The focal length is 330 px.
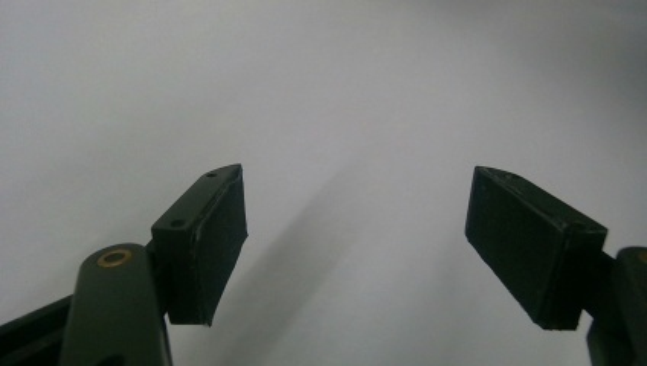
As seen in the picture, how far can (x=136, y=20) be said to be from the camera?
0.634ft

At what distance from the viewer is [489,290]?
156 mm

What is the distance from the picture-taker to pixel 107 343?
0.158ft

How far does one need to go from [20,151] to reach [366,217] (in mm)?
161

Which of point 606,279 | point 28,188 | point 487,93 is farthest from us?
point 487,93

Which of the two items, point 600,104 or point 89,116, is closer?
point 89,116

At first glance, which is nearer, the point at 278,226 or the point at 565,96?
the point at 278,226

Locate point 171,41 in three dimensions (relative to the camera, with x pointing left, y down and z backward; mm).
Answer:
(87, -81, -190)

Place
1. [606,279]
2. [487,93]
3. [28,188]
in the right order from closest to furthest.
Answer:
[606,279] < [28,188] < [487,93]

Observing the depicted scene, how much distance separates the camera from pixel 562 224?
0.067m

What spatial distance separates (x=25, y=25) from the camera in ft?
0.587

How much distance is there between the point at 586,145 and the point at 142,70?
10.62 inches

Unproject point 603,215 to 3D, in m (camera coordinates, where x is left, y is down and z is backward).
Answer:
(-0.159, 0.019, -0.185)

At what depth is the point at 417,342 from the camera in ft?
0.461

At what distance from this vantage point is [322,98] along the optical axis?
19.0cm

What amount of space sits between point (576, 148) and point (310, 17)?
19.0cm

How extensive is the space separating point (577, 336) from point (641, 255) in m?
0.120

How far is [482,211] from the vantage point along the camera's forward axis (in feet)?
0.307

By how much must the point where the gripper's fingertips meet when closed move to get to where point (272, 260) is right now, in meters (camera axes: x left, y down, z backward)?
(0.033, 0.028, -0.033)

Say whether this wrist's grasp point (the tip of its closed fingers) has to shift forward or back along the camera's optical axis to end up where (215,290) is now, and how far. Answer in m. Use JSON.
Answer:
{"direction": "back", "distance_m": 0.033}

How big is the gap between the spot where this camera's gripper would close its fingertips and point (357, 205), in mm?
52

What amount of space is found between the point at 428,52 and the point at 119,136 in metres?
0.192

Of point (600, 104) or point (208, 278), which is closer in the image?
point (208, 278)

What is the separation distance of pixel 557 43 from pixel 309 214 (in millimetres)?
242

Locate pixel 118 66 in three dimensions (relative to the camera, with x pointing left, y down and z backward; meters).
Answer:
(0.110, -0.063, -0.176)

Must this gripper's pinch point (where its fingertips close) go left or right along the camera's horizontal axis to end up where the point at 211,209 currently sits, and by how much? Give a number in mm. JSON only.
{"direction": "left", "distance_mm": 37}

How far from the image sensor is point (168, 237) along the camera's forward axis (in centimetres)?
6.8
